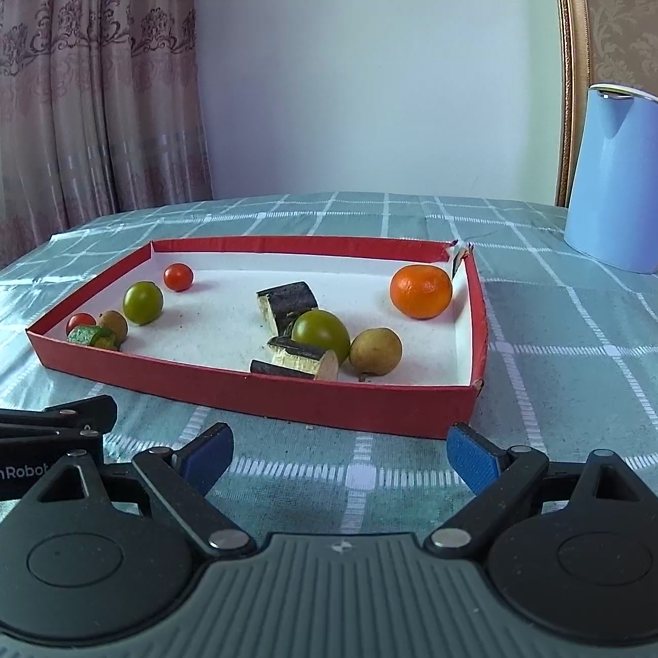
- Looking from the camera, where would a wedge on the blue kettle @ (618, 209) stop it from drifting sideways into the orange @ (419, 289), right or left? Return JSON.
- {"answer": "left"}
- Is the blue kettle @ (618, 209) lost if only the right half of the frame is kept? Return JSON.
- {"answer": "no"}
